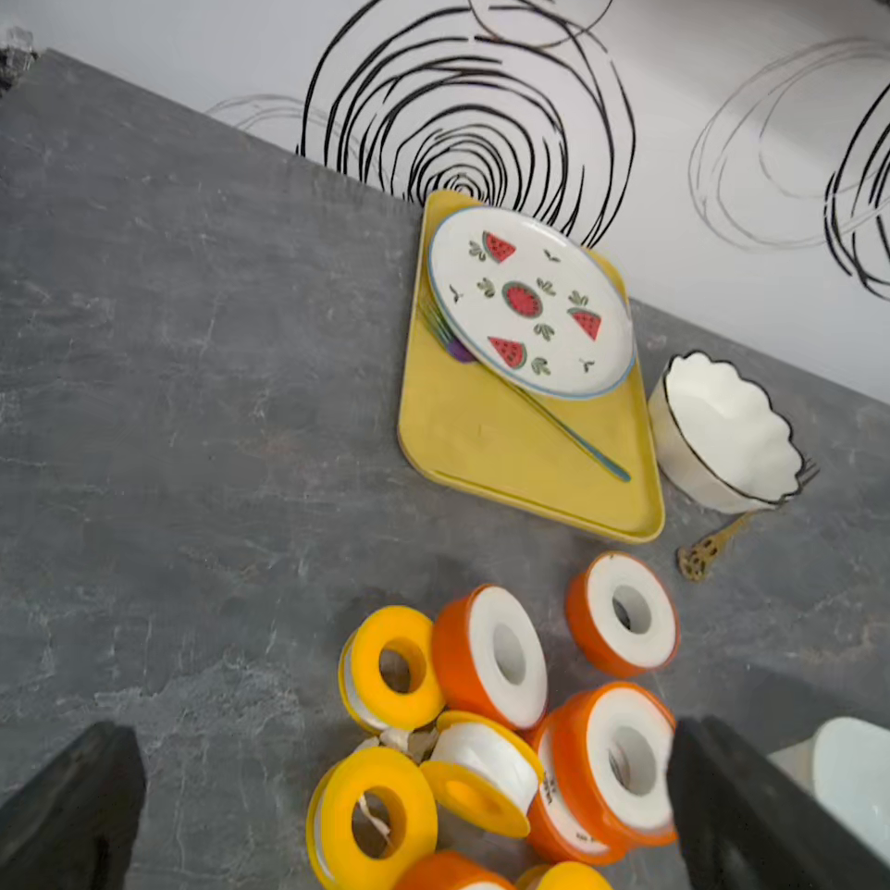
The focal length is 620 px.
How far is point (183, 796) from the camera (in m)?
0.285
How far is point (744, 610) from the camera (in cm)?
47.5
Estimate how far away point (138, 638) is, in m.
0.312
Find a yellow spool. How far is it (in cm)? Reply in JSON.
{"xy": [381, 771], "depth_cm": 30.0}
